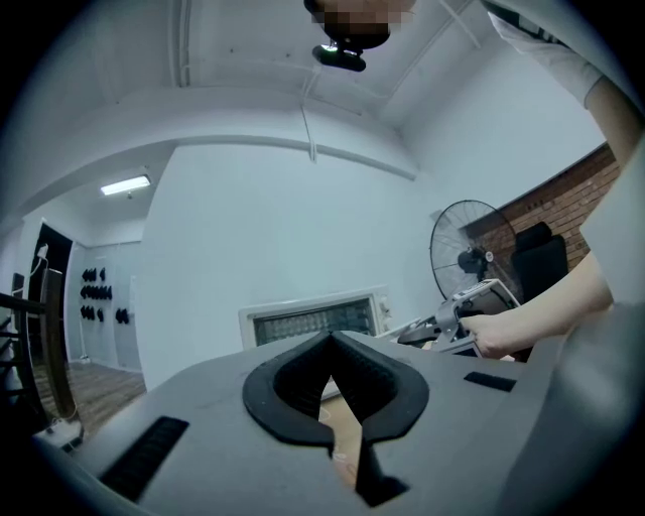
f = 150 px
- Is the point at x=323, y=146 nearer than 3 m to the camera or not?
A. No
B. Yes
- B. Yes
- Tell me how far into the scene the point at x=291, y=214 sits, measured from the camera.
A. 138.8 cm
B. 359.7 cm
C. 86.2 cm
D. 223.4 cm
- C. 86.2 cm
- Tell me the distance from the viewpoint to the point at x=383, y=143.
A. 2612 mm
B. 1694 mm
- B. 1694 mm
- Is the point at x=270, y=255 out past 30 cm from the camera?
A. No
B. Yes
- B. Yes
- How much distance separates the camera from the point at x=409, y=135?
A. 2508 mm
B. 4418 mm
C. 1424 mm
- C. 1424 mm
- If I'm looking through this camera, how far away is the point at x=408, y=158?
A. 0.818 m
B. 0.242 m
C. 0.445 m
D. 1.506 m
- D. 1.506 m
